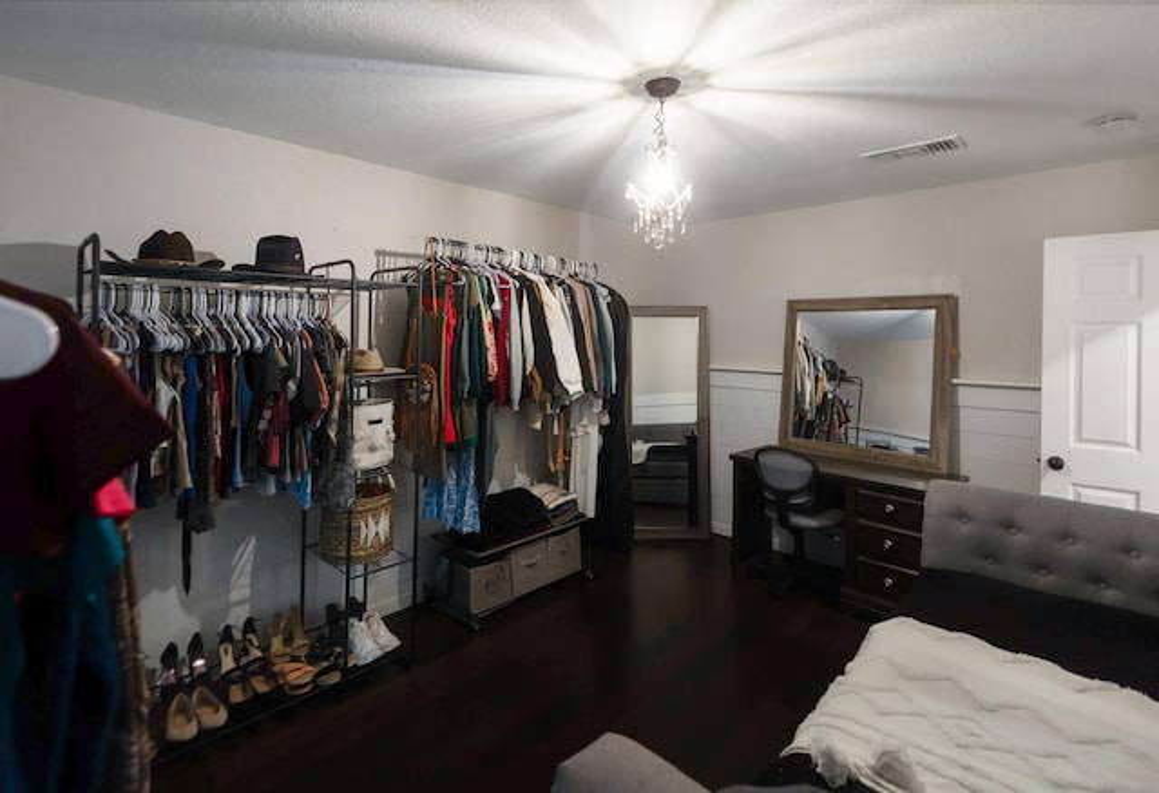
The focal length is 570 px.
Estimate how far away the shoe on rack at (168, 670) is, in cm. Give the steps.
Edges: (170, 642), (170, 698)
True size ~ 21.4 cm
Size in the image = 698 - 642 = 56 px
Depth = focal length * true size / size in the image = 570 * 21.4 / 56 = 217.8 cm
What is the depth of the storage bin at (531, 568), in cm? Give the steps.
Edges: (528, 543), (528, 593)
True size ~ 28.0 cm
Size in the image = 593 - 543 = 50 px
Depth = focal length * true size / size in the image = 570 * 28.0 / 50 = 319.2 cm
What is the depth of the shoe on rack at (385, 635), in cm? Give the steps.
Edges: (367, 613), (394, 650)
True size ~ 20.7 cm
Size in the image = sqrt((394 - 367)**2 + (650 - 613)**2) = 46 px
Depth = focal length * true size / size in the image = 570 * 20.7 / 46 = 256.5 cm
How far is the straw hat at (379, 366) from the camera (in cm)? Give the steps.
Edges: (353, 369), (405, 369)
True size ~ 23.0 cm
Size in the image = 405 - 353 = 52 px
Depth = focal length * true size / size in the image = 570 * 23.0 / 52 = 252.1 cm
